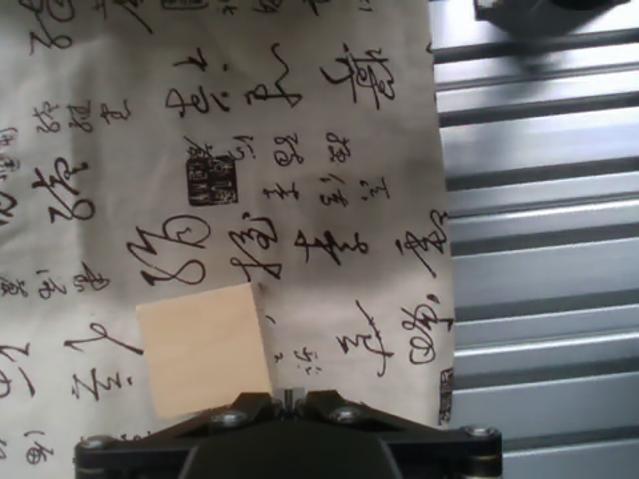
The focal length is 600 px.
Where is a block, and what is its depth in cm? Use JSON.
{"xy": [207, 355], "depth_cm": 31.0}
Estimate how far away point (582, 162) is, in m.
0.37
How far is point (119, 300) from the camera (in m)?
0.37
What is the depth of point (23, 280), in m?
0.37
